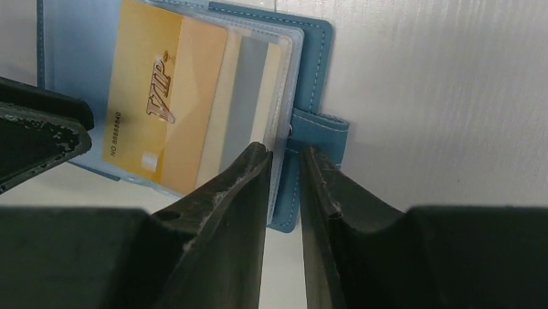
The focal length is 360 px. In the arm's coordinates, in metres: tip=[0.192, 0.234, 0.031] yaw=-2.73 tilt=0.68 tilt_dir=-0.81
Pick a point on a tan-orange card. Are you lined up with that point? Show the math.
Tan-orange card: pixel (169, 53)
Spot straight below the gripper: (292, 142)
Offset right in the image ~ -0.058 m
Offset up in the image ~ 0.038 m
Image right, in the arm's axes = (cos(yaw), sin(yaw)) = (cos(-2.73), sin(-2.73)) = (-0.916, -0.400)
Image up, in the arm's axes = (-sin(yaw), cos(yaw)) = (0.400, -0.916)
Move = offset right * image right + offset up * image up = -0.058 * (-0.916, -0.400) + 0.038 * (0.400, -0.916) = (0.068, -0.012) m
Target = tip + move = (0.192, 0.234) + (0.068, -0.012) = (0.260, 0.222) m
Length of the move = sqrt(0.068**2 + (-0.012)**2) = 0.069 m
Lined up (within 0.02 m)? 0.069 >= 0.02, so no
